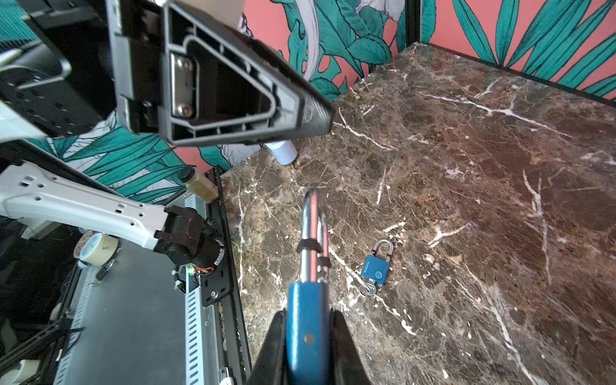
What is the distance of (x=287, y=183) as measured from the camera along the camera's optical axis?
0.543 meters

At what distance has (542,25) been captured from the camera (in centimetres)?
40.6

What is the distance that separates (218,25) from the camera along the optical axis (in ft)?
0.359

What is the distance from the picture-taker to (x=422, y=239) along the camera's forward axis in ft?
1.164

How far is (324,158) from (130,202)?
0.400 metres

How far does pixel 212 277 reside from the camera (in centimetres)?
47.1

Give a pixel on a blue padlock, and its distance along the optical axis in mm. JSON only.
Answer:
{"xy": [306, 319], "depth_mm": 67}

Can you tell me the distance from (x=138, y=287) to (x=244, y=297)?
0.333 m

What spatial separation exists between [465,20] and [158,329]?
3.177ft

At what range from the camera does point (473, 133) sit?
41.7 cm

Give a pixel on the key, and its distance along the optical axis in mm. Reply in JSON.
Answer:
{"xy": [367, 290], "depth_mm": 343}

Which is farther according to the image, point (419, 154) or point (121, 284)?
point (121, 284)

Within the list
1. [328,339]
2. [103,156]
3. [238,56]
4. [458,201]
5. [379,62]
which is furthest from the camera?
[379,62]

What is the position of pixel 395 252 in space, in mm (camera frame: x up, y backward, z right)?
(-82, -361, 151)

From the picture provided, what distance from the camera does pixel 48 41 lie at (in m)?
0.148

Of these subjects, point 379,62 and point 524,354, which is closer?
point 524,354

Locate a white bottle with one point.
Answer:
(281,151)

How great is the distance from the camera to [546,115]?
0.381m

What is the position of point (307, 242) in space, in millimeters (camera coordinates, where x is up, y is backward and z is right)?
(-16, -83, 1)

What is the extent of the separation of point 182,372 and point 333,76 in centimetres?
77.5
